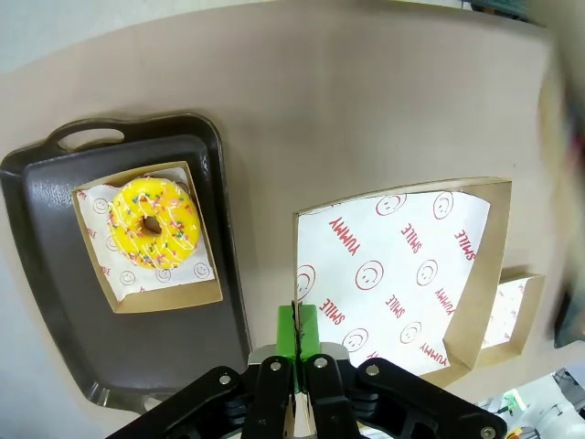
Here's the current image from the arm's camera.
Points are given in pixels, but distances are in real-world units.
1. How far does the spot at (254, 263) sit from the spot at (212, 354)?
~14.0 cm
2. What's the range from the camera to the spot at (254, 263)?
~35.4 cm
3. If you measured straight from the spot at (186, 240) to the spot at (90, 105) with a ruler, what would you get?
~18.3 cm
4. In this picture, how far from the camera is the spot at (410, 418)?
~8.0 cm
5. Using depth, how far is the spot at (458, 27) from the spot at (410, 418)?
~36.2 cm
